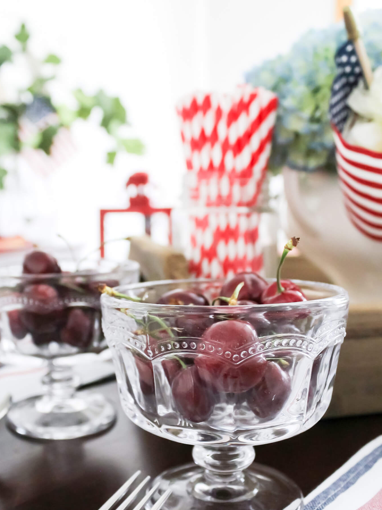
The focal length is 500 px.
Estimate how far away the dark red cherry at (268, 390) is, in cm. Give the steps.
Edges: (285, 371), (255, 414)
Physical size ≈ 2.5 cm
Size in the image = √((285 − 255)² + (414 − 371)²) = 52 px
Distance = focal length × physical size / size in the image = 500 × 2.5 / 52 = 24.0 cm
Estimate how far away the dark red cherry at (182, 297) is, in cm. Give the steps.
Edges: (157, 301), (208, 302)
Physical size ≈ 3.1 cm
Size in the image = √((208 − 157)² + (302 − 301)²) = 51 px
Distance = focal length × physical size / size in the image = 500 × 3.1 / 51 = 30.4 cm
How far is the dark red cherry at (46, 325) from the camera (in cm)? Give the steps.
Edges: (19, 317), (66, 317)
Physical size ≈ 3.6 cm
Size in the image = 66 − 19 = 47 px
Distance = focal length × physical size / size in the image = 500 × 3.6 / 47 = 38.3 cm
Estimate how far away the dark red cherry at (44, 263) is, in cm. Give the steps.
Edges: (22, 269), (61, 269)
Physical size ≈ 3.0 cm
Size in the image = 61 − 22 = 39 px
Distance = focal length × physical size / size in the image = 500 × 3.0 / 39 = 38.5 cm
